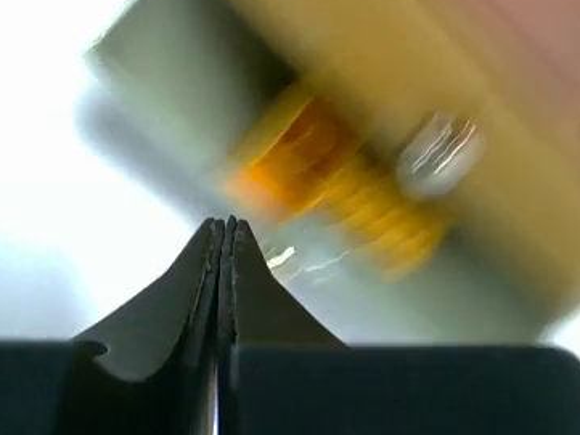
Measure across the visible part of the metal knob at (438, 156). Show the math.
True size: about 1.9 cm
Edges: (416, 137), (462, 177)
Size in the image = sqrt((462 - 416)^2 + (177 - 137)^2) = 61 px
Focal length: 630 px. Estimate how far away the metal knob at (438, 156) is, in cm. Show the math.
Depth = focal length * true size / size in the image = 630 * 1.9 / 61 = 19.6 cm
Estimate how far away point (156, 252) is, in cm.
30.6
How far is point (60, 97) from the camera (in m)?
0.298
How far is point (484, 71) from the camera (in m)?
0.164
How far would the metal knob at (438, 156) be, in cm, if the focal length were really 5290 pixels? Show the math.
Depth = focal length * true size / size in the image = 5290 * 1.9 / 61 = 164.8 cm
